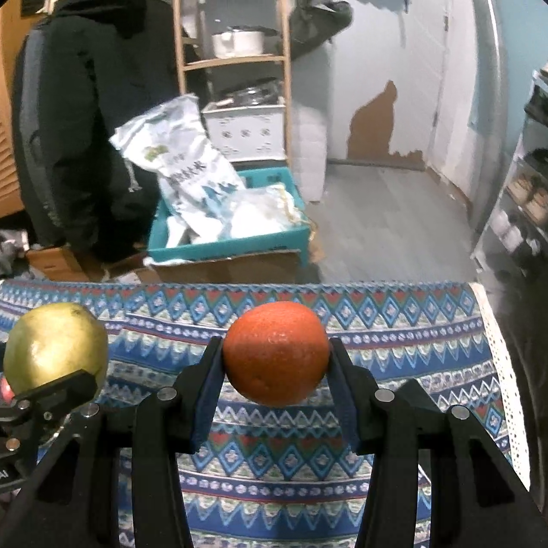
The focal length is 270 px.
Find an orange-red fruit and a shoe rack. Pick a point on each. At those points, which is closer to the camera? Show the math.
Orange-red fruit: pixel (277, 346), depth ≈ 9.7 cm
Shoe rack: pixel (496, 256), depth ≈ 83.2 cm
Depths: 9.7 < 83.2
Closer: orange-red fruit
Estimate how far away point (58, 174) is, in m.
0.43
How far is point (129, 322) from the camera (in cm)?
35.8
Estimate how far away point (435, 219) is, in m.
1.15
